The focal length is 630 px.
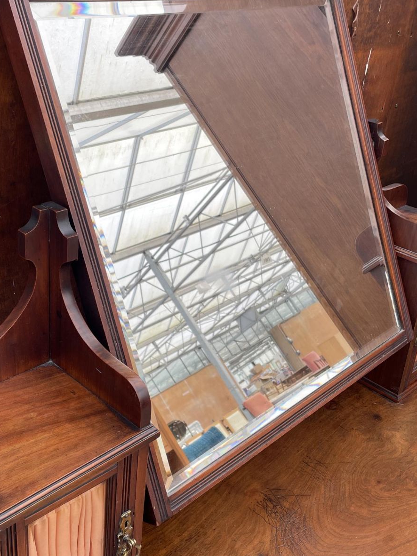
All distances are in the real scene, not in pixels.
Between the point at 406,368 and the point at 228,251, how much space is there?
2.28 ft

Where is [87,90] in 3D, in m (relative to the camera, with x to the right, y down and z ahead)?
(-0.20, -0.32, 1.05)

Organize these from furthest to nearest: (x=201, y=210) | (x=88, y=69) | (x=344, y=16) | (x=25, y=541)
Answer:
(x=344, y=16)
(x=201, y=210)
(x=88, y=69)
(x=25, y=541)

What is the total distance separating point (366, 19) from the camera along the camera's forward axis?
180 cm

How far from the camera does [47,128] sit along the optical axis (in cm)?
97

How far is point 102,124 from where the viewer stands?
42.3 inches

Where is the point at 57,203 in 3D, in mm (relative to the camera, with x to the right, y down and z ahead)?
(-241, -118, 1000)

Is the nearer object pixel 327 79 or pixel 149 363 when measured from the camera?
pixel 149 363

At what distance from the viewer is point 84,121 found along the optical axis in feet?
3.41

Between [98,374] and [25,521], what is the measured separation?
0.25 meters

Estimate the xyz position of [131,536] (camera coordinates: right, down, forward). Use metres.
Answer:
(-0.13, 0.42, 1.03)

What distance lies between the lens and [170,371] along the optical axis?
1122 mm

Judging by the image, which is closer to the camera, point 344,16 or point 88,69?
point 88,69

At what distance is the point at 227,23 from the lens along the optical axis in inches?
50.8

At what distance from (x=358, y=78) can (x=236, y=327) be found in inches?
39.4

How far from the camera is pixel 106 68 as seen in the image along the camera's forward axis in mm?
1088

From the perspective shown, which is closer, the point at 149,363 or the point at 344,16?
the point at 149,363

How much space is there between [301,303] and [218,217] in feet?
0.96

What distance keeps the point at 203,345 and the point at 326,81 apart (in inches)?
29.8

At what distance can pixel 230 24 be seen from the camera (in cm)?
130

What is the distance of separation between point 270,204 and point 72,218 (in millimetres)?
568

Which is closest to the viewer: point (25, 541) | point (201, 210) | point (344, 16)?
point (25, 541)

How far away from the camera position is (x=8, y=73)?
3.53 ft
